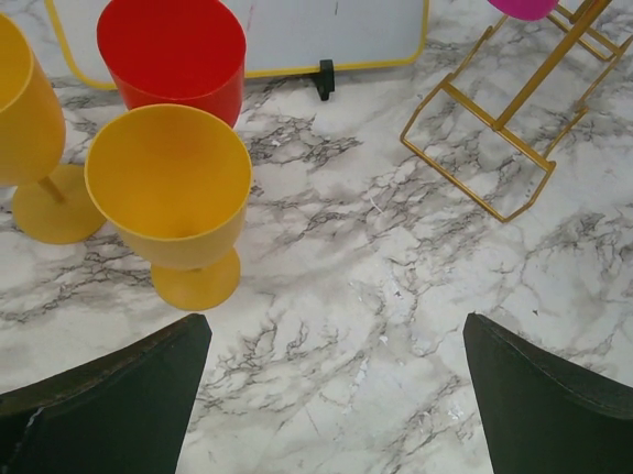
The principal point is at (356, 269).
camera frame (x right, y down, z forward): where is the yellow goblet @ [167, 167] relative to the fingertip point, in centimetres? (-11.3, -8.4, 12.5)
